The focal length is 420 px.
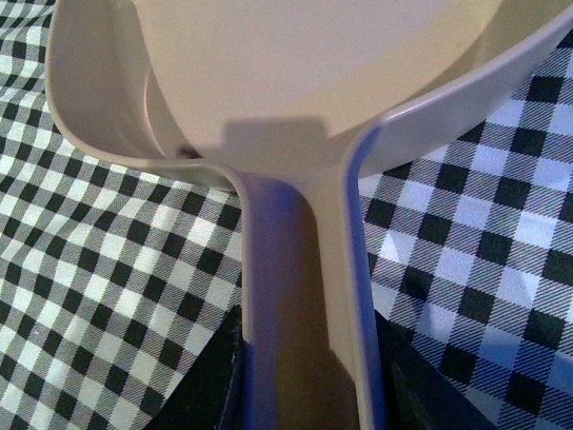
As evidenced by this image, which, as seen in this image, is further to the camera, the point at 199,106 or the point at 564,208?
the point at 199,106

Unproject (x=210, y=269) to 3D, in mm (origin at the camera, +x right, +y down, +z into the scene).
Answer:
(-32, 23, 177)

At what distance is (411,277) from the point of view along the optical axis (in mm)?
151

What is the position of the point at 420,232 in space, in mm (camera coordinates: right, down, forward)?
(49, 6, 154)

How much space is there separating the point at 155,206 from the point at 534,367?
0.531 feet

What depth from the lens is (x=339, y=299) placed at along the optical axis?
8.8 cm

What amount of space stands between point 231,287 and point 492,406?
0.100 metres

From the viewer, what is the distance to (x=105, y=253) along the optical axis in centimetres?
19.6

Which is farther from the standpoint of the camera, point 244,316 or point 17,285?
point 17,285

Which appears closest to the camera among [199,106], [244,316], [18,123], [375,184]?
[244,316]

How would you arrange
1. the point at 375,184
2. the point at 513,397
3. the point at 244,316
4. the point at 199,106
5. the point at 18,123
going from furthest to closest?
the point at 18,123, the point at 199,106, the point at 375,184, the point at 513,397, the point at 244,316

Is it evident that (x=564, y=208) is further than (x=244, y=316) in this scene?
Yes

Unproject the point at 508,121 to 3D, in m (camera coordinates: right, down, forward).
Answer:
(0.080, -0.034, 0.156)

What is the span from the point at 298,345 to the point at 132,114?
0.159 meters

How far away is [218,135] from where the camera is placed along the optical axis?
0.192 m

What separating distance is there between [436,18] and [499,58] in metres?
0.100

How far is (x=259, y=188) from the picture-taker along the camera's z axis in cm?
10.4

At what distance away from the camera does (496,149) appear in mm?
154

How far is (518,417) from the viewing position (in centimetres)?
12.9

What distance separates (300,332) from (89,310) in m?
0.137

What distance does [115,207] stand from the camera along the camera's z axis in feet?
0.671

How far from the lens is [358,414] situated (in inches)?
3.07

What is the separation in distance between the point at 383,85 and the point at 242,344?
128 millimetres
